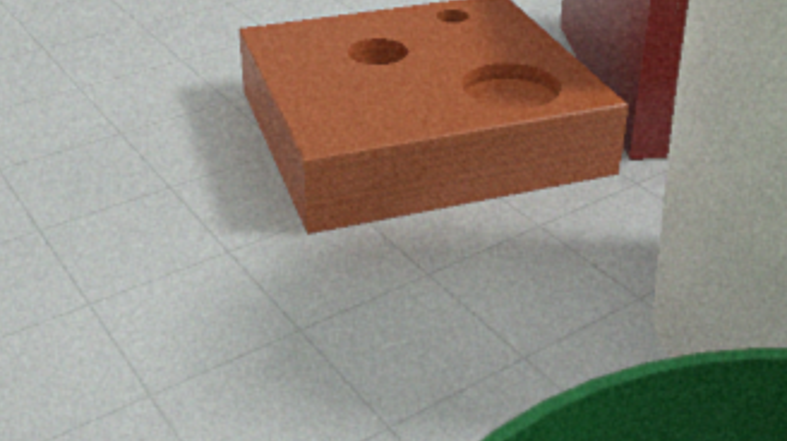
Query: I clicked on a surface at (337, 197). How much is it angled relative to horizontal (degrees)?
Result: 90 deg.
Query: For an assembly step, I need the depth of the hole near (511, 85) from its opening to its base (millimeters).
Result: 5 millimeters.
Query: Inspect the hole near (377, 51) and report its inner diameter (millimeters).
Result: 17 millimeters.
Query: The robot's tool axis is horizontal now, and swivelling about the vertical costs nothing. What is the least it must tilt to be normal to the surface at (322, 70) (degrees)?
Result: 90 deg.
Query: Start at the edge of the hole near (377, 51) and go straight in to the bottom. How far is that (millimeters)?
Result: 7 millimeters.
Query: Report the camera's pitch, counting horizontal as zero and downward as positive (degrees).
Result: 35 deg.
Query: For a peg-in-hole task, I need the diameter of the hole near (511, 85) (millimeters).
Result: 25 millimeters.
